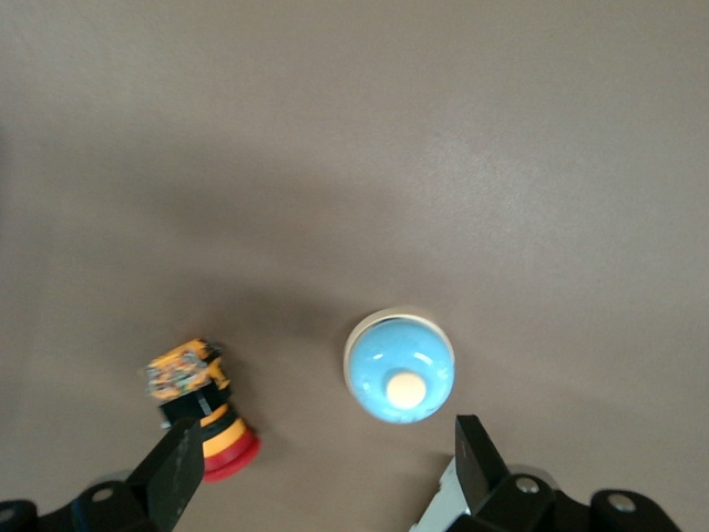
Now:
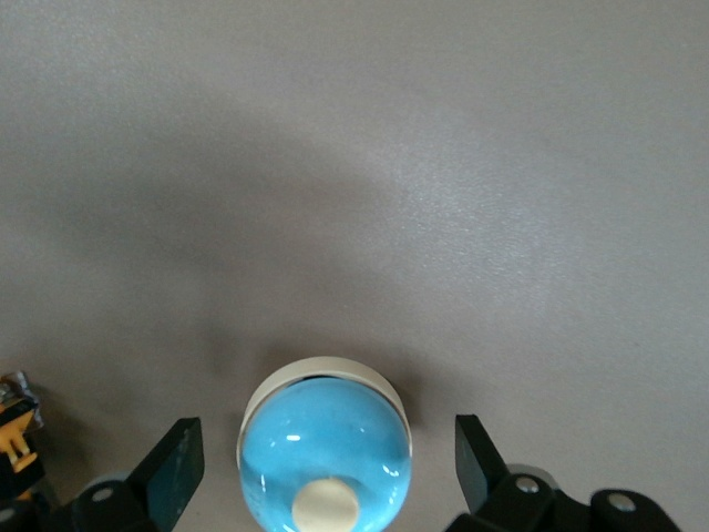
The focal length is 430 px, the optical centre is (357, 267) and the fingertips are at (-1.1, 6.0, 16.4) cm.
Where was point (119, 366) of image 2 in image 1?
[265, 326]
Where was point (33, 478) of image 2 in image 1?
[227, 395]
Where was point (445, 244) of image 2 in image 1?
[462, 228]
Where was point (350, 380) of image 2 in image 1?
[409, 320]
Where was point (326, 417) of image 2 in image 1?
[398, 341]
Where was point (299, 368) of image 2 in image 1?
[377, 316]
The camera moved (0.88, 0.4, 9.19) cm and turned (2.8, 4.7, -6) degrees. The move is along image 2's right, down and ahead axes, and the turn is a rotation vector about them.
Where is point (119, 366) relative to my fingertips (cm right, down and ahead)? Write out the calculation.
In image 1: (265, 326)
Lens distortion: small
With the camera's turn undone = (265, 326) rotated by (-2.8, -4.7, 6) degrees = (220, 337)
Disparity in x = 220 - 119 = 101 px
Pixels from centre = 220 - 357 = -137 px
Depth = (focal length · move right - pixels from centre · move ahead) / disparity = (430 · 0.88 - (-137) · 9.19) / 101 = (378.4 - (-1259.03)) / 101 = 1637.43 / 101 = 16.2 cm
Right of the camera ≈ -9.1 cm
Down from the camera ≈ 3.8 cm
From the fingertips = (right, down, depth) - fingertips = (-9.1, 3.8, 16.2) - (-1.1, 6.0, 16.4) = (-8.0, -2.2, -0.2) cm
Between the fingers? no
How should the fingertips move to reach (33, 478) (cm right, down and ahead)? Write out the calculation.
In image 1: (227, 395)
Lens distortion: small
With the camera's turn undone = (227, 395) rotated by (-2.8, -4.7, 6) degrees = (171, 406)
Disparity in x = 171 - 33 = 138 px
Pixels from centre = 171 - 357 = -186 px
Depth = (focal length · move right - pixels from centre · move ahead) / disparity = (430 · 0.88 - (-186) · 9.19) / 138 = (378.4 - (-1709.34)) / 138 = 2087.74 / 138 = 15.1 cm
Right of the camera ≈ -11.5 cm
Down from the camera ≈ 7.5 cm
From the fingertips = (right, down, depth) - fingertips = (-11.5, 7.5, 15.1) - (-1.1, 6.0, 16.4) = (-10.4, 1.5, -1.3) cm
Between the fingers? no
